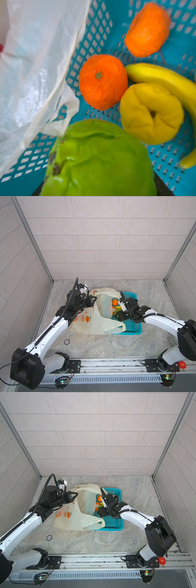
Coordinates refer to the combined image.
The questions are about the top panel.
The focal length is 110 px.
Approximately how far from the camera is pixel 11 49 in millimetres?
89

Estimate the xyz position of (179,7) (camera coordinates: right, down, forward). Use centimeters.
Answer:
(9.9, -10.1, 13.1)

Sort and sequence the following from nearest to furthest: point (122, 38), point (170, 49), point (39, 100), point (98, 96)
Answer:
point (39, 100), point (98, 96), point (170, 49), point (122, 38)

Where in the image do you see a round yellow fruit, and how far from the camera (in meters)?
(151, 113), 0.112 meters

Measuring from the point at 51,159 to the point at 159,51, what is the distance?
0.187 metres

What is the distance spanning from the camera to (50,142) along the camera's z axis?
6.95 inches

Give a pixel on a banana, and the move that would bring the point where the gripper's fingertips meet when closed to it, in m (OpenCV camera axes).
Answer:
(190, 95), offset (0.102, -0.058, 0.029)

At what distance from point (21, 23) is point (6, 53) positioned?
0.023 metres

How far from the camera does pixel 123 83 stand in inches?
5.56

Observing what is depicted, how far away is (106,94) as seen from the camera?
0.136 meters

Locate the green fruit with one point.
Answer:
(98, 158)

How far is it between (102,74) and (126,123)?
2.47 inches

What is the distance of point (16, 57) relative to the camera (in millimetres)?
87

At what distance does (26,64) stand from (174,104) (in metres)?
0.134

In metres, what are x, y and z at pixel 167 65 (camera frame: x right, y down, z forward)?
(0.105, -0.045, 0.161)

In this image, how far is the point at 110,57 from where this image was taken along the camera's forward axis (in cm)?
14.2

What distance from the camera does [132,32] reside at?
0.140 meters

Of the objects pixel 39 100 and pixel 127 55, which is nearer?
pixel 39 100

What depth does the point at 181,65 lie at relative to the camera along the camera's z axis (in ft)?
0.513

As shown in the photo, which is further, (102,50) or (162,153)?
(102,50)
